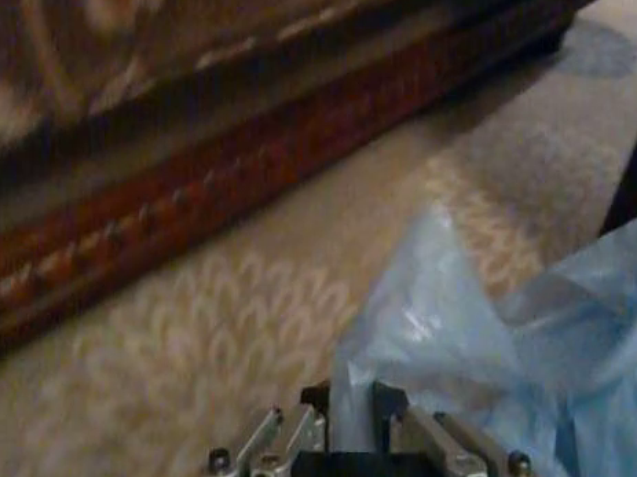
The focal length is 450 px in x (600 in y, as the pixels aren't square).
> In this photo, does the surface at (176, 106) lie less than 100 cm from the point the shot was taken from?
Yes
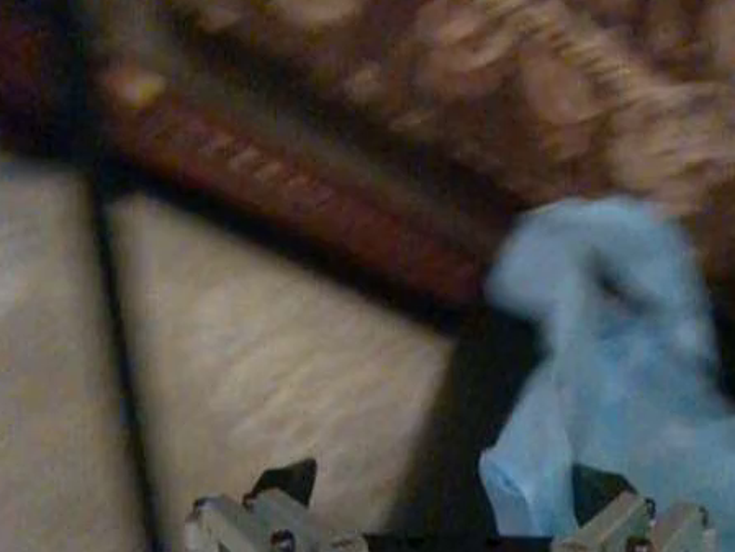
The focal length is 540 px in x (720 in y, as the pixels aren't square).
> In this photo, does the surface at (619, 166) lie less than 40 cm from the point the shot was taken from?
No
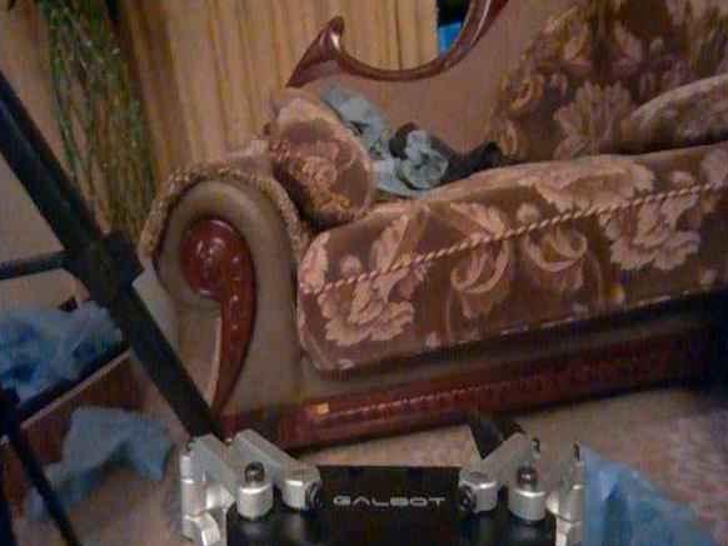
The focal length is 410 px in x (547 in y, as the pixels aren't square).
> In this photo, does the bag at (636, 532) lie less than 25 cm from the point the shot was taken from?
No
